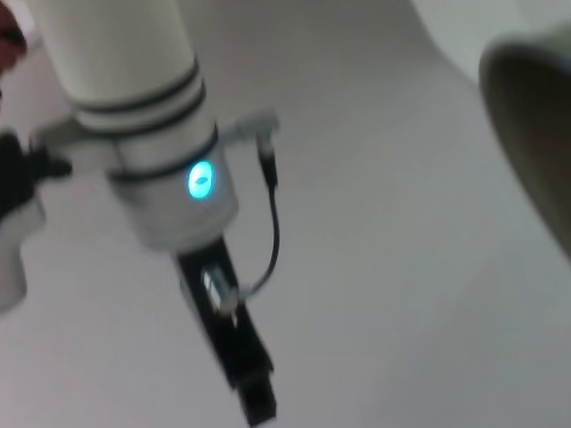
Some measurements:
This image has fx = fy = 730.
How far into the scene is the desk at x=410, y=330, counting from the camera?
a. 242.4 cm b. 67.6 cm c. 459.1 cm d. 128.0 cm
b.
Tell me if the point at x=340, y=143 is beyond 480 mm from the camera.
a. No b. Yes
b.
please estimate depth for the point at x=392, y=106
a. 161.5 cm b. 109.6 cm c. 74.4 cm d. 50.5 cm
c.
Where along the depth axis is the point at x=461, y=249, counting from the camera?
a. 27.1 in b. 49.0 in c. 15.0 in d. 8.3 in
a.
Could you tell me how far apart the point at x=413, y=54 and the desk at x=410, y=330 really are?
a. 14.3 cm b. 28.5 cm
b.
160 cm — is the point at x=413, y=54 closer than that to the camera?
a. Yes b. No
a.
